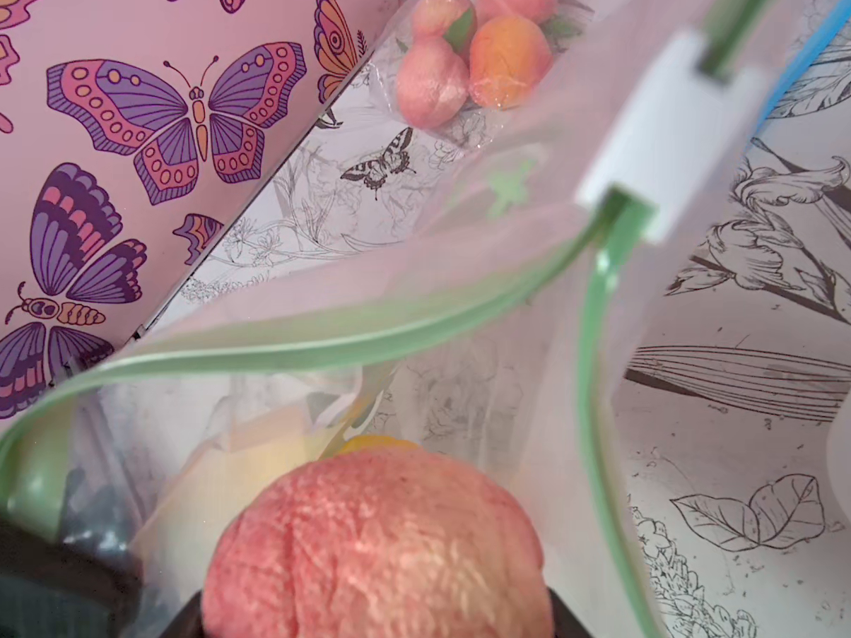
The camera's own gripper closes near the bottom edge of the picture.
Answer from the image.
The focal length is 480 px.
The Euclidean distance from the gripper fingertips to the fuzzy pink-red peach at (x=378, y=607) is 2.9 cm.
